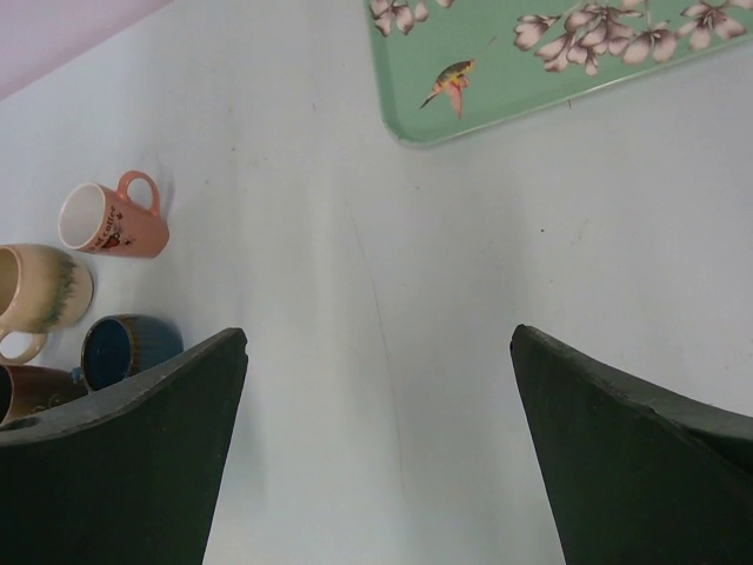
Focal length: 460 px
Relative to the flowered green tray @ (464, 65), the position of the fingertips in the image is lower.
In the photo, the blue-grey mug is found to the left of the gripper.
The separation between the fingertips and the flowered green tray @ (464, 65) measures 33.4cm.
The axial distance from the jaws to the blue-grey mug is 17.8cm.
